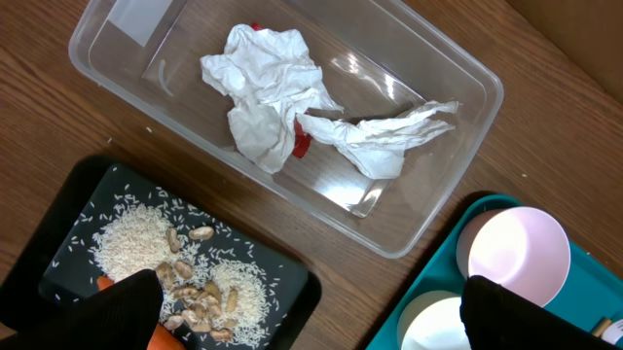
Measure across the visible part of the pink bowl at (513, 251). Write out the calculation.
True span ~ 11.8 cm
Opposite edges: (465, 228), (569, 269)
Span in pixels = sqrt((569 - 465)**2 + (269 - 228)**2) = 112 px
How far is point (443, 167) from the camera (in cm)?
30.1
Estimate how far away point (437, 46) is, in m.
0.267
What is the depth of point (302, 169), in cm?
35.5
